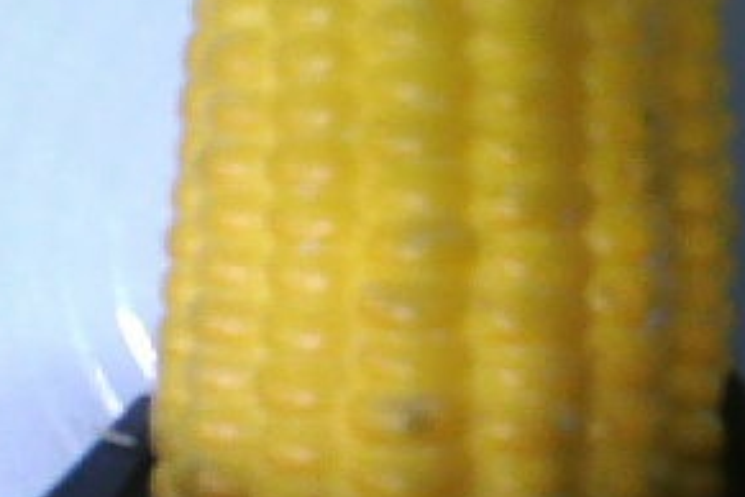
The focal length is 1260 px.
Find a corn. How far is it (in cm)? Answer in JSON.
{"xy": [436, 490], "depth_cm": 8.5}
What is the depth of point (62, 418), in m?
0.150
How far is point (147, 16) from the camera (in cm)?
14.9
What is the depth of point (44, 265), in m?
0.151
